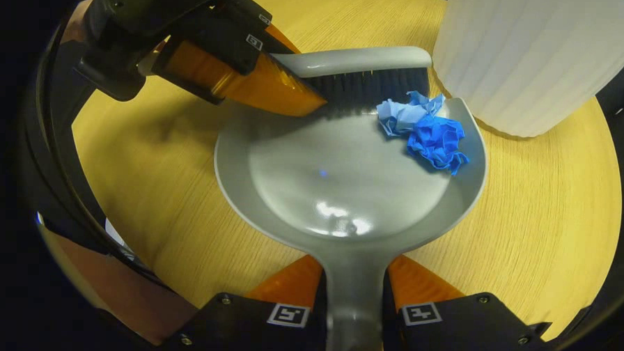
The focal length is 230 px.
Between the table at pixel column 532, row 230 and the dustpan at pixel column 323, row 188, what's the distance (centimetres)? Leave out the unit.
20.2
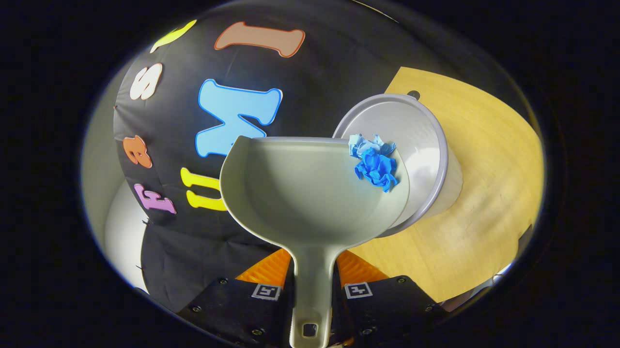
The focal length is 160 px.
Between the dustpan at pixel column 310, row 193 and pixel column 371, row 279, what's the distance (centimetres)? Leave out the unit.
11.4
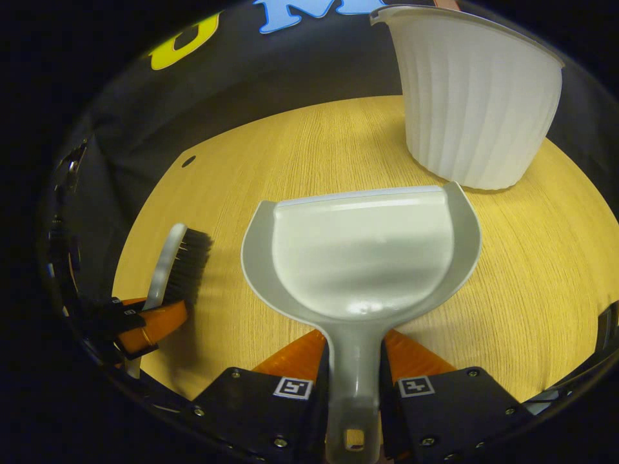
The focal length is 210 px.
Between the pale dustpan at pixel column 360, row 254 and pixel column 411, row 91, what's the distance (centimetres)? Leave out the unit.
20.6
